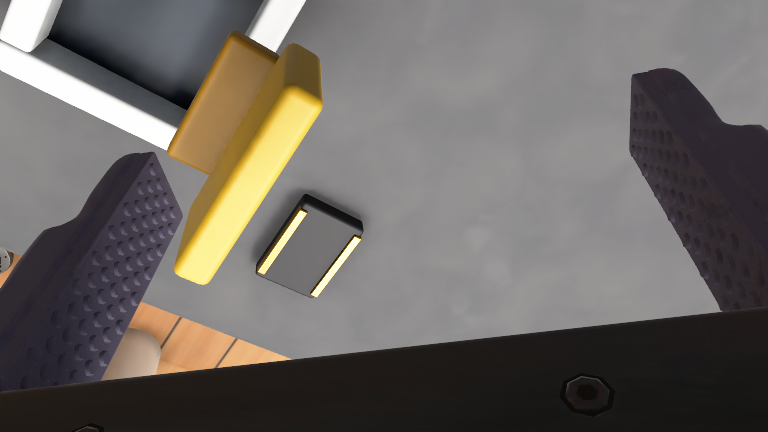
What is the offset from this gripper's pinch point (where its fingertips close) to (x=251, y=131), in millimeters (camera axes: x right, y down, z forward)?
(-38, -8, 25)

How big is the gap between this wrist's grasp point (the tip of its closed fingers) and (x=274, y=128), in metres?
0.04

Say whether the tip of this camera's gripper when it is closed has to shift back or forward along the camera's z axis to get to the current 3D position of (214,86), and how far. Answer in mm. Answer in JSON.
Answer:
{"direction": "forward", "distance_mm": 55}

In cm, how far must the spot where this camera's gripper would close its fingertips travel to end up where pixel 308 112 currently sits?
2.8

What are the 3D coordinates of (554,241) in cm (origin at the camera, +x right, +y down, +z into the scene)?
(10.1, 1.5, 37.9)

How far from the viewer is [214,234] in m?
0.18

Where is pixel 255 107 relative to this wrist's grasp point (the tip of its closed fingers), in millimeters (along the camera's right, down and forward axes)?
(-40, -17, 39)

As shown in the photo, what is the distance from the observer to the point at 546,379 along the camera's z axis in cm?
6.0

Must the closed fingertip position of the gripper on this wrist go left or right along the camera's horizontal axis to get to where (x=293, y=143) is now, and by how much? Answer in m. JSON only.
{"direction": "left", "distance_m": 0.026}

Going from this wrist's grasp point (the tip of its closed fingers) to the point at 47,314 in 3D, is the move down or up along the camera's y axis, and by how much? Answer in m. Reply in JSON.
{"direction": "down", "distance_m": 0.032}

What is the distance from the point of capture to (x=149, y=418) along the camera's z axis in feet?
0.22

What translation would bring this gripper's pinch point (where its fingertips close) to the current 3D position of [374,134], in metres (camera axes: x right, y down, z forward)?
(-0.006, -0.026, 0.176)

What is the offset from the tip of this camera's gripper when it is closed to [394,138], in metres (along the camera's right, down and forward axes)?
(0.004, -0.025, 0.178)

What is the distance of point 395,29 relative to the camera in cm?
29.9

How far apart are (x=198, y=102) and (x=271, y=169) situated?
2.04 inches

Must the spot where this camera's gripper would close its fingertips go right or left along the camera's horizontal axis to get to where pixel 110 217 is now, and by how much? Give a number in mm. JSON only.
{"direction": "left", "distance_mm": 57}

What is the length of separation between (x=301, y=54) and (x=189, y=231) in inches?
2.51

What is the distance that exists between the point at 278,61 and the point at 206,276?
0.07 meters

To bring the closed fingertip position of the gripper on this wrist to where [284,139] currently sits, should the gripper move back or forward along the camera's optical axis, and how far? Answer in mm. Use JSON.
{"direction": "forward", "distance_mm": 19}

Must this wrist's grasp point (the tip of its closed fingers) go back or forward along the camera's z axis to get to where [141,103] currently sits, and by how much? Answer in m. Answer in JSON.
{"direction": "forward", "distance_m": 0.111}
